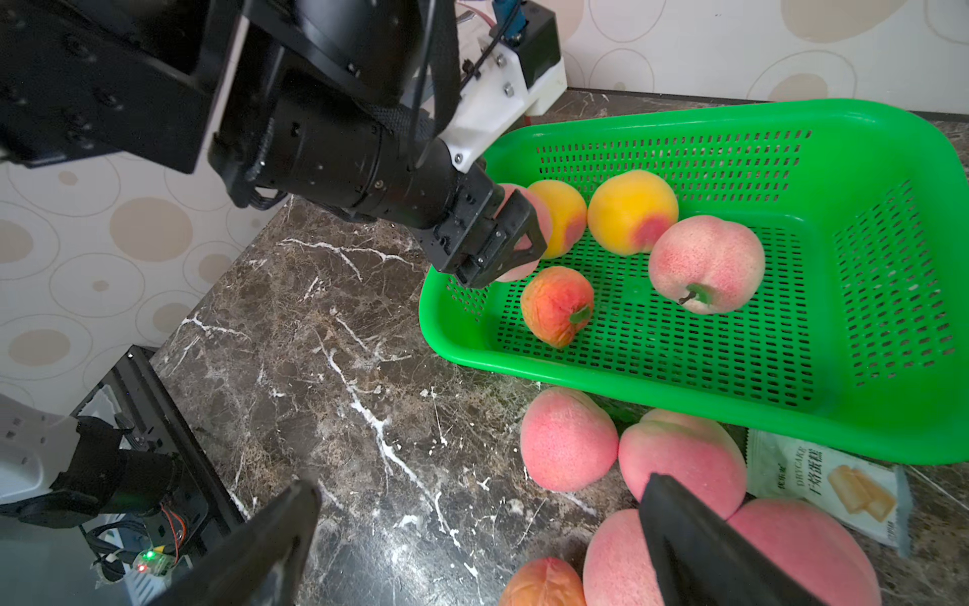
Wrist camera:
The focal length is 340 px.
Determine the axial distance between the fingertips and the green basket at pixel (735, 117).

Approx. 27.8cm.

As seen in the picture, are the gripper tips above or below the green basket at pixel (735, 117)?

In the picture, the gripper tips are below the green basket at pixel (735, 117).

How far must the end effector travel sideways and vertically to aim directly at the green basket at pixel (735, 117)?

About 22.2cm to the right and 8.9cm up.

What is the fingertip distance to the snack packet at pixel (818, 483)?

28.5cm in a straight line.

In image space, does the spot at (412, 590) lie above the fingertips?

No.

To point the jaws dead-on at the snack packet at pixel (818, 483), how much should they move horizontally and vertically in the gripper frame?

Go 23.5cm to the right and 12.6cm down.

